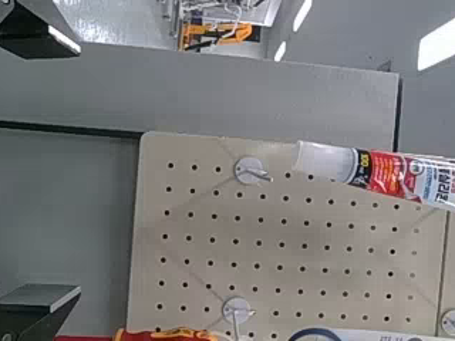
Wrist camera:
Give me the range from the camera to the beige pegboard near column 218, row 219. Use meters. ~0.379 meters.
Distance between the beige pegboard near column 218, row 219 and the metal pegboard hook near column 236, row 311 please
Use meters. ~0.117 meters.
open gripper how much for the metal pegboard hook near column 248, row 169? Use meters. ~0.037 meters.
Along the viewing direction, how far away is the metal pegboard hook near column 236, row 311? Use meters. ~0.380 meters.
